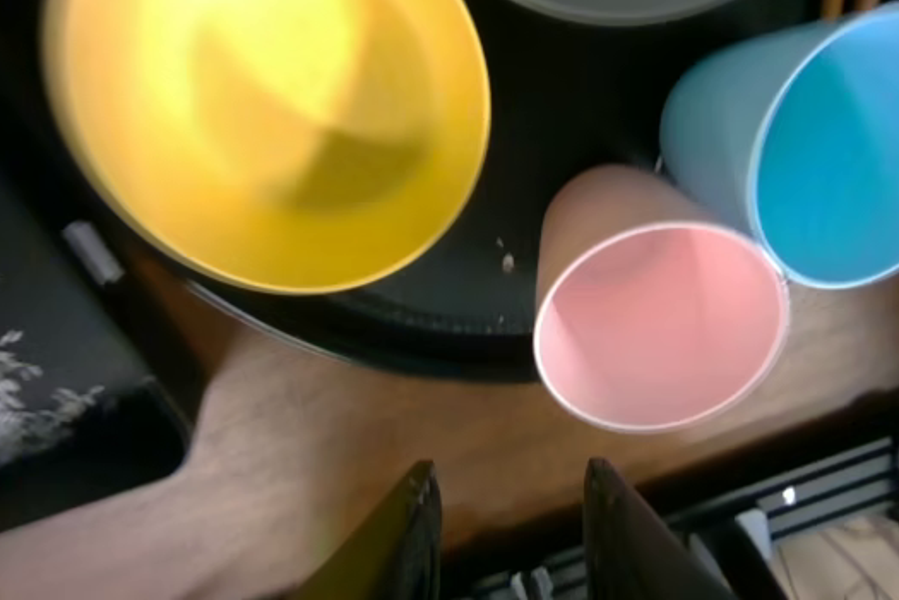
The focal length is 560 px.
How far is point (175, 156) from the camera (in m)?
0.188
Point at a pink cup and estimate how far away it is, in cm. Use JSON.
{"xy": [661, 324], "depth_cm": 20.8}
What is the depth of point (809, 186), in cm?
19.6
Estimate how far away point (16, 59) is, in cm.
17.7
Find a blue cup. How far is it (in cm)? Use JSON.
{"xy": [833, 126], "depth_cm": 19.2}
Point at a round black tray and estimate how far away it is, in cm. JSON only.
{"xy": [581, 78], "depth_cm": 21.5}
